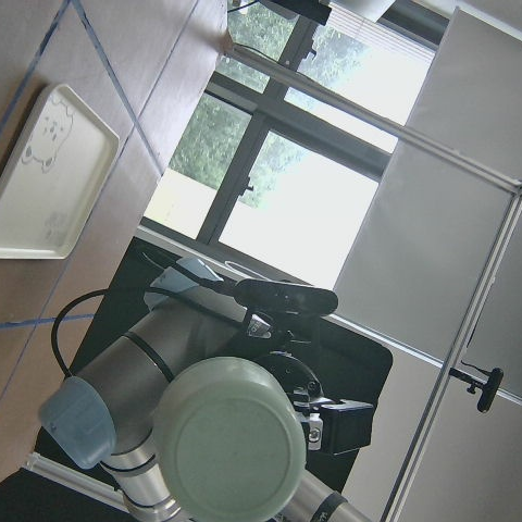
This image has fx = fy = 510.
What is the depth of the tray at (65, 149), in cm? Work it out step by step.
Real size ≈ 22.4 cm
Edges: (15, 258), (87, 106)
Size in pixels = √((87 - 15)² + (258 - 106)²) = 168 px
Distance = focal length · real size / size in pixels = 510 · 22.4 / 168 = 68.0 cm
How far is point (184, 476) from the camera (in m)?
0.353
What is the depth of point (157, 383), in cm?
44.9
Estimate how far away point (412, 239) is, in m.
2.513
